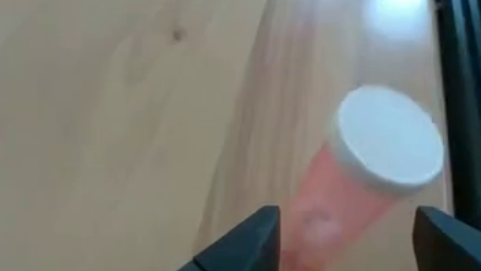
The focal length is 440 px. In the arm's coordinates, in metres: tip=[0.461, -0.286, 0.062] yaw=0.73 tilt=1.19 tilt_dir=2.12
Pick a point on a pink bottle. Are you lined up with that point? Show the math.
Pink bottle: pixel (358, 185)
Spot straight below the gripper: (344, 231)
Gap right in the image: about -0.004 m
Gap up in the image: about 0.003 m
Image right, in the arm's axes = (cos(yaw), sin(yaw)) = (cos(0.73), sin(0.73)) = (0.745, 0.667)
Image up, in the arm's axes = (-sin(yaw), cos(yaw)) = (-0.667, 0.745)
Move = gap right * image right + gap up * image up = -0.004 * (0.745, 0.667) + 0.003 * (-0.667, 0.745) = (-0.005, 0.000) m
New position = tip + move = (0.461, -0.286) + (-0.005, 0.000) = (0.456, -0.286) m
Distance to move = sqrt((-0.005)^2 + 0.000^2) = 0.005 m
Lined up (within 0.02 m)? 0.005 < 0.02, so yes
